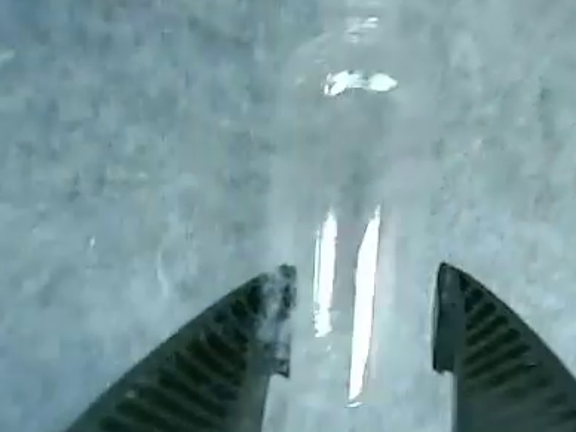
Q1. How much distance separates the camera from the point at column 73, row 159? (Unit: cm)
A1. roughly 20.0 centimetres

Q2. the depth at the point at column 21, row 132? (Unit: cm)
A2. roughly 19.8 centimetres

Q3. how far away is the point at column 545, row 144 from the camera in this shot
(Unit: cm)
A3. roughly 19.4 centimetres

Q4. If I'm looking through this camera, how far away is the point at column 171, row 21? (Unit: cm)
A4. roughly 18.9 centimetres

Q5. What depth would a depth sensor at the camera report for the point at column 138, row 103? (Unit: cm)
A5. roughly 19.5 centimetres

